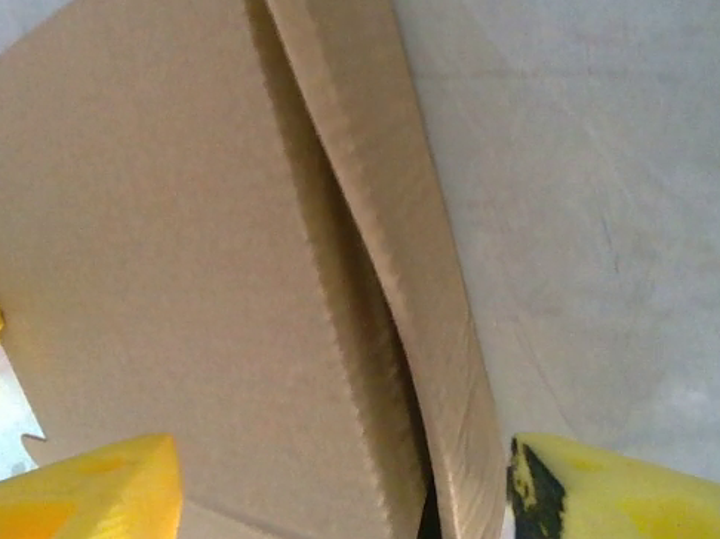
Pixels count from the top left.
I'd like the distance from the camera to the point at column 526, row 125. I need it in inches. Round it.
Somewhere near 5 in.
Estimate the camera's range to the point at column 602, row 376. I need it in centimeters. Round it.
14 cm.
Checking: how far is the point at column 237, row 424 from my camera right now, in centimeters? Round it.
Its depth is about 16 cm.
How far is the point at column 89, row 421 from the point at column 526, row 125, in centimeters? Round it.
Approximately 19 cm.
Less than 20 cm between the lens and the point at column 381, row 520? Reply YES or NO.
YES
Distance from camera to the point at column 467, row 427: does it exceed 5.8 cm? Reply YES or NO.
YES
